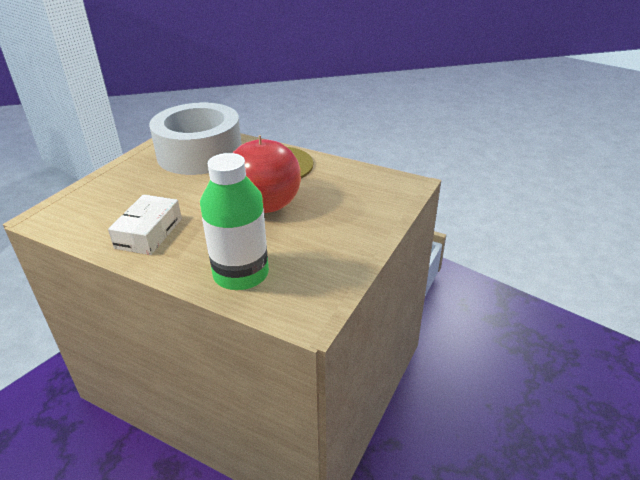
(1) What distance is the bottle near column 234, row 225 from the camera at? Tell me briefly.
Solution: About 44.5 centimetres from the camera.
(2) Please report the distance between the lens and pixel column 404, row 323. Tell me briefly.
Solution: Pixel column 404, row 323 sits about 67.7 centimetres away.
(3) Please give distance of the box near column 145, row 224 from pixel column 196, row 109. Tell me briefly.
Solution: Just about 23.7 centimetres.
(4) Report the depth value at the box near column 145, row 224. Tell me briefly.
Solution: About 52.9 centimetres.
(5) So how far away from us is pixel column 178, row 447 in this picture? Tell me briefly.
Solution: I'd estimate 67.5 centimetres.
